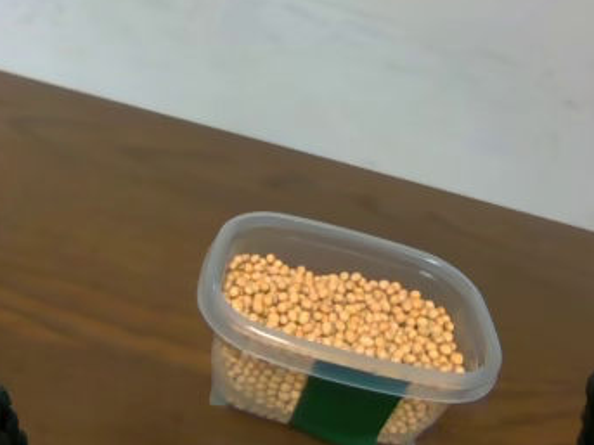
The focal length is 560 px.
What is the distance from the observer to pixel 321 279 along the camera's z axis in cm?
33.2

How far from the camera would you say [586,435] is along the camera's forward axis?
0.088 m

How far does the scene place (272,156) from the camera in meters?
0.583

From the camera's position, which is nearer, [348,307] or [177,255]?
[348,307]

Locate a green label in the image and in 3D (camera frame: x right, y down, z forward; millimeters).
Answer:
(350,411), at (27, 95, 280)

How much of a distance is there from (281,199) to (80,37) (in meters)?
0.270

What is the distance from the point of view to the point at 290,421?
296 mm

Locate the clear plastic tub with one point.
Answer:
[205, 291]

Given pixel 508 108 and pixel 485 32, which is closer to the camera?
pixel 485 32

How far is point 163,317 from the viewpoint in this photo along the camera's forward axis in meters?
0.345

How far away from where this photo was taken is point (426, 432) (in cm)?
32.1

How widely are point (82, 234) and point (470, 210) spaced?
40.4cm

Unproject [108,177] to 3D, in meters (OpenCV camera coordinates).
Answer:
(-0.157, -0.037, 0.467)

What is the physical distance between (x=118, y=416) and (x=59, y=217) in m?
0.181

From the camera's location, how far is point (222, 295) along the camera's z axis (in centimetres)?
27.9

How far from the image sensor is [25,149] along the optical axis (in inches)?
18.55

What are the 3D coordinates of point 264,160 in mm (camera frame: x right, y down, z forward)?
(-34, -63, 574)

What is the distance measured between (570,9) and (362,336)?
433mm

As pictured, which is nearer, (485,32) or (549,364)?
(549,364)
